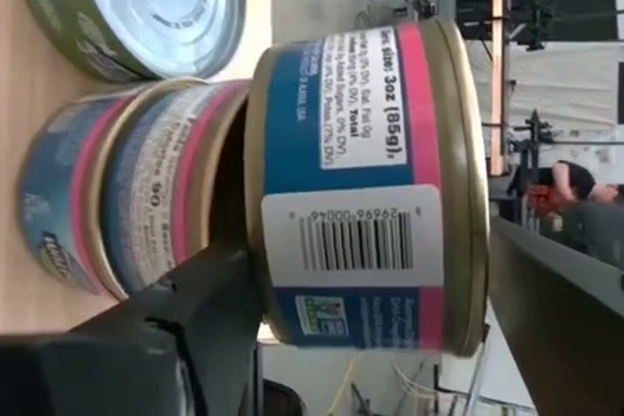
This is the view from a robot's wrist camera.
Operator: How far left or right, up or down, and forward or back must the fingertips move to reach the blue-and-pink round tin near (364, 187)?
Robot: 0.00 m left, then 0.02 m up, then 0.01 m back
